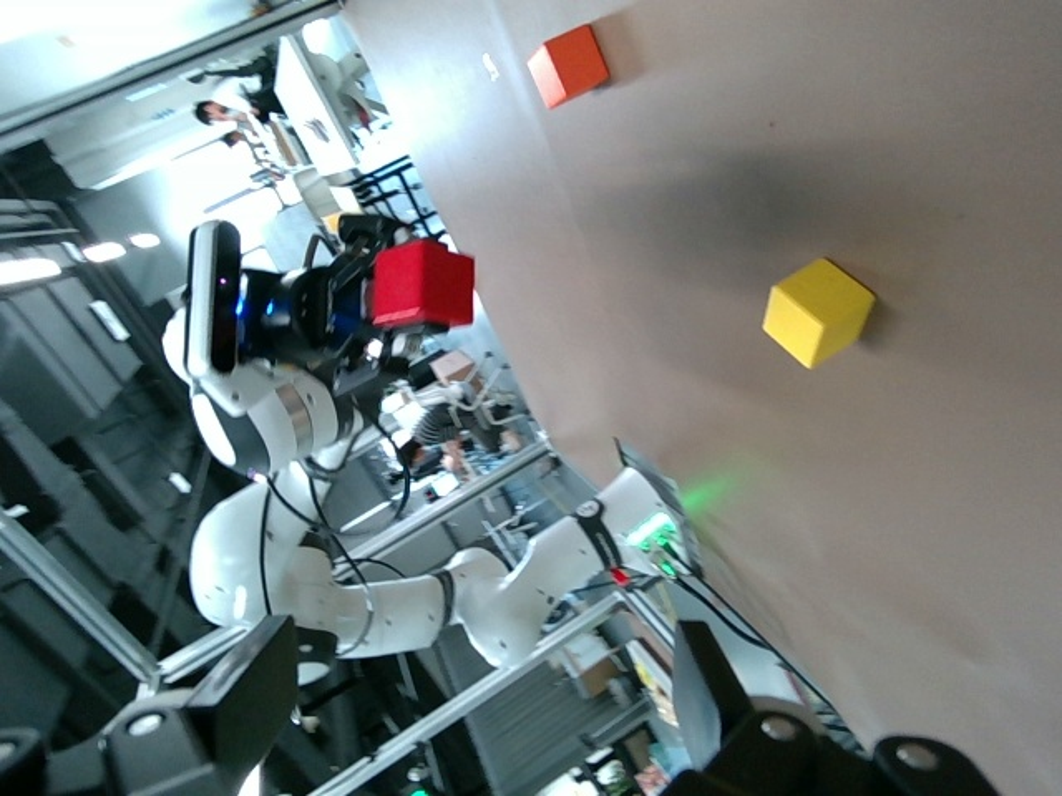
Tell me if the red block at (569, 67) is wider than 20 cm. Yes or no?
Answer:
no
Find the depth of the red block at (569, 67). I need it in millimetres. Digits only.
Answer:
576
